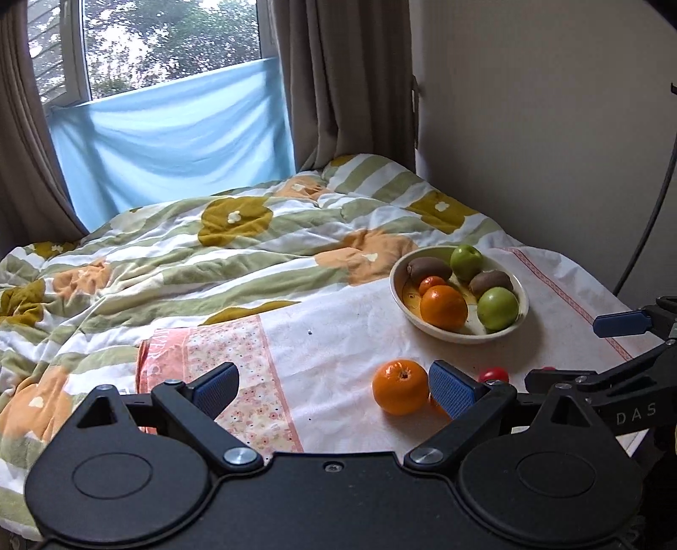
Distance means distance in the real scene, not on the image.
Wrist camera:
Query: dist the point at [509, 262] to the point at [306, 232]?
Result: 578 mm
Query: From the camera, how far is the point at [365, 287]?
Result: 480 mm
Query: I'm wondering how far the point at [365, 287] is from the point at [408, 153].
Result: 1248 mm
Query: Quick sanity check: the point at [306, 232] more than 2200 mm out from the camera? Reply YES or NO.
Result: NO
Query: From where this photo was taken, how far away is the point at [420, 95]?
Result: 1265 mm
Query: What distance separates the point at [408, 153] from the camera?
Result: 1458 mm
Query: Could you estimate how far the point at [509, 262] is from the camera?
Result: 497 mm
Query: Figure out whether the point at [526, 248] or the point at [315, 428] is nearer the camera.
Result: The point at [315, 428]
